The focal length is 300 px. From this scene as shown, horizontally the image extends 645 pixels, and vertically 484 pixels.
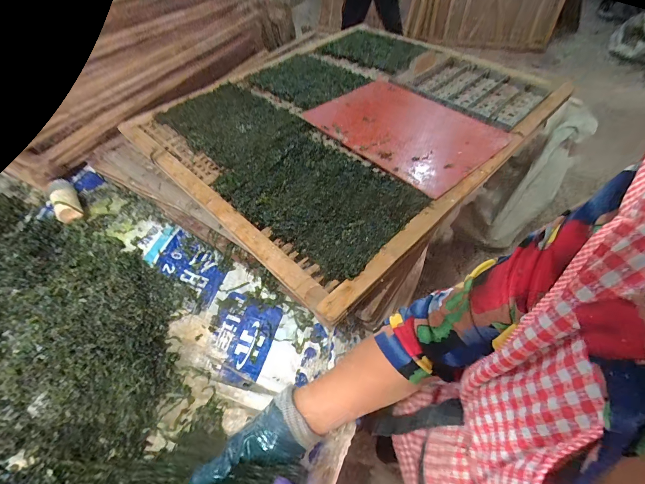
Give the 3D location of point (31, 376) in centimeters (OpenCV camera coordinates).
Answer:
(-50.3, 23.2, 52.2)

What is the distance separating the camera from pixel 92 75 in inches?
37.53

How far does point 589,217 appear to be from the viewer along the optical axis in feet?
0.653

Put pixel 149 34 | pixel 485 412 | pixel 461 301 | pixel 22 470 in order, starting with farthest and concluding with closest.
1. pixel 149 34
2. pixel 22 470
3. pixel 461 301
4. pixel 485 412

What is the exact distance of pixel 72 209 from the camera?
723mm

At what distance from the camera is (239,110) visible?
0.798 meters

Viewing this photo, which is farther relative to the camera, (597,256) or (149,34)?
(149,34)

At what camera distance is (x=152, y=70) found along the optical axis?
96.2 centimetres

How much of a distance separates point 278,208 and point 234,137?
0.268 metres

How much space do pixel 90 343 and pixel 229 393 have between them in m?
0.266

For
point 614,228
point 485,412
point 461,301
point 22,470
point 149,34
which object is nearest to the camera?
point 614,228

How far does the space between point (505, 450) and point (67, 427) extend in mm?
669

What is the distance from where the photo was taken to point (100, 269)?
64.1cm

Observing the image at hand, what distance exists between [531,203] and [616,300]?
5.064ft

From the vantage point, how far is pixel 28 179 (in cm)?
84.3

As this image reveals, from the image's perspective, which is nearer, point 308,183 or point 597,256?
point 597,256

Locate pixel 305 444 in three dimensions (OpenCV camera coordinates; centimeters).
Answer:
(-2.1, 24.6, 36.7)

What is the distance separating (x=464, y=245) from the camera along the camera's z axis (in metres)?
1.537

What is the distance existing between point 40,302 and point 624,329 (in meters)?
0.800

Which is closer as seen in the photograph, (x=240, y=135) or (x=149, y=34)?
(x=240, y=135)

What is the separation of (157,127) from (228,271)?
47.2 centimetres

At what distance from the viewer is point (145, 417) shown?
0.524 metres

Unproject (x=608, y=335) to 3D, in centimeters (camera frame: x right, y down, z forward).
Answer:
(13.5, 4.4, 14.3)
